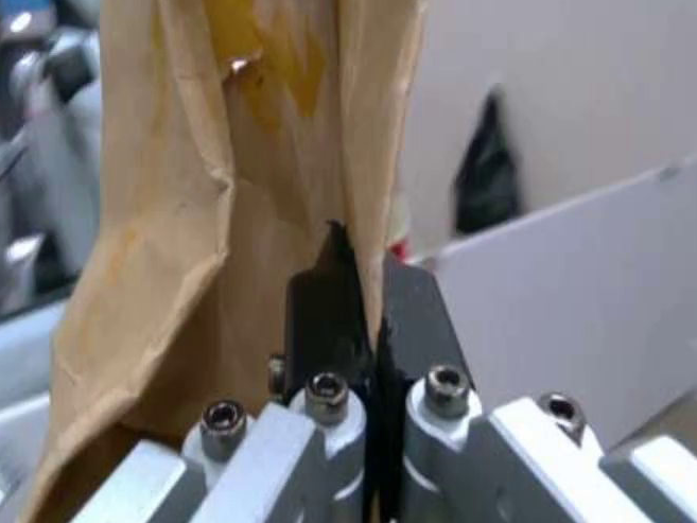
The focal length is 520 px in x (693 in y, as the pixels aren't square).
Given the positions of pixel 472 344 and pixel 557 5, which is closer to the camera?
pixel 472 344

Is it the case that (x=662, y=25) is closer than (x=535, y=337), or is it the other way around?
(x=535, y=337)

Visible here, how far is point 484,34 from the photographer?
1695 mm

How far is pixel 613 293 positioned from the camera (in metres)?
1.126

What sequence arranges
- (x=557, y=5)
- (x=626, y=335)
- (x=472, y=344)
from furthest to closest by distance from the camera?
(x=557, y=5)
(x=626, y=335)
(x=472, y=344)

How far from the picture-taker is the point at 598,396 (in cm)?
111.0

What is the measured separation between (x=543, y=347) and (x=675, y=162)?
54.8 centimetres

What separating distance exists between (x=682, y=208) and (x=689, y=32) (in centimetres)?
30.1

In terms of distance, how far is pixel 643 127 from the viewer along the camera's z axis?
1.354m

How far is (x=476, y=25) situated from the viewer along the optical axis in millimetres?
1710

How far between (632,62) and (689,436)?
2.243 feet

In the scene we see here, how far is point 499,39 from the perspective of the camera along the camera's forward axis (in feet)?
5.426

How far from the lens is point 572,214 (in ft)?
3.389

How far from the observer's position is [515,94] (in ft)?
5.392

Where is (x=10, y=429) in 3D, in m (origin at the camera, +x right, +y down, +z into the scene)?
(-0.367, 0.137, 0.524)

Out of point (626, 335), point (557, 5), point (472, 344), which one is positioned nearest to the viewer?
point (472, 344)

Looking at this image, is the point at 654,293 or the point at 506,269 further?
the point at 654,293

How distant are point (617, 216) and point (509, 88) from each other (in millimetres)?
631

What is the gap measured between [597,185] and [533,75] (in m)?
0.310

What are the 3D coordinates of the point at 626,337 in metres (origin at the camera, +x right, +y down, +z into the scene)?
(0.593, 0.123, 1.157)

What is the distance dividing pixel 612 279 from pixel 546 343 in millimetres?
225

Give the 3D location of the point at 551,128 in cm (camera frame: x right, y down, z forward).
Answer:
(59.0, -29.3, 156.5)

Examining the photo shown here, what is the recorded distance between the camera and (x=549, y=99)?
5.089 feet
